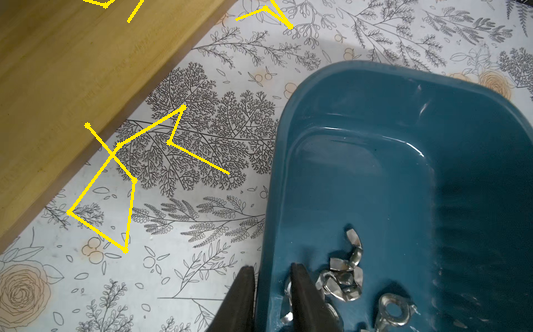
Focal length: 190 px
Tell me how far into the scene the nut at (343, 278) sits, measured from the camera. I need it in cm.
14.3 cm
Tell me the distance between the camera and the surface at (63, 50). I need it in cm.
13.8 cm
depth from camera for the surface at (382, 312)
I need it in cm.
14.3 cm
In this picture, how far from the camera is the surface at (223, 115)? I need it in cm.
15.7 cm
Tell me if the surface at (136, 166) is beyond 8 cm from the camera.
yes
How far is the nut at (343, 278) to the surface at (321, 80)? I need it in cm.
13.5 cm
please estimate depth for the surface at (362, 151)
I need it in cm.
15.7 cm
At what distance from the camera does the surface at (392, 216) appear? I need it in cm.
15.6 cm
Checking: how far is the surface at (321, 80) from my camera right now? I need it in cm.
9.9 cm
